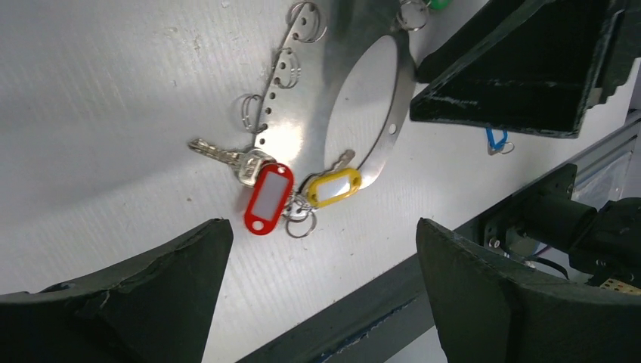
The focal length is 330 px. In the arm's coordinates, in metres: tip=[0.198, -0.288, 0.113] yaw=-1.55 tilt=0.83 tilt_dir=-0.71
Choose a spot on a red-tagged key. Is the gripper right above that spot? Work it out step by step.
Red-tagged key: at (274, 183)
Spot straight below the gripper: (249, 183)
Offset right in the picture ≈ 0.014 m
Offset up in the picture ≈ 0.000 m
Picture right, in the arm's axes = (cos(yaw), sin(yaw)) = (cos(-1.55), sin(-1.55)) = (0.021, -1.000)
Picture up, in the arm's axes = (-sin(yaw), cos(yaw)) = (1.000, 0.021)
Move = offset right * picture right + offset up * picture up = 0.014 * (0.021, -1.000) + 0.000 * (1.000, 0.021) = (0.000, -0.014) m
Goal = tip + move = (0.198, -0.288) + (0.000, -0.014) = (0.198, -0.302) m
Distance to move = sqrt(0.000^2 + (-0.014)^2) = 0.014 m
Lined up (within 0.02 m)? 0.014 < 0.02, so yes
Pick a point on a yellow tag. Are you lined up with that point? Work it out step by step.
Yellow tag: at (332, 187)
Spot straight below the gripper: (249, 183)
Offset right in the picture ≈ 0.063 m
Offset up in the picture ≈ -0.012 m
Picture right, in the arm's axes = (cos(yaw), sin(yaw)) = (cos(-1.55), sin(-1.55)) = (0.021, -1.000)
Picture up, in the arm's axes = (-sin(yaw), cos(yaw)) = (1.000, 0.021)
Move = offset right * picture right + offset up * picture up = 0.063 * (0.021, -1.000) + (-0.012) * (1.000, 0.021) = (-0.011, -0.063) m
Goal = tip + move = (0.198, -0.288) + (-0.011, -0.063) = (0.187, -0.351) m
Distance to move = sqrt((-0.011)^2 + (-0.063)^2) = 0.064 m
Lined up (within 0.02 m)? 0.064 >= 0.02, so no
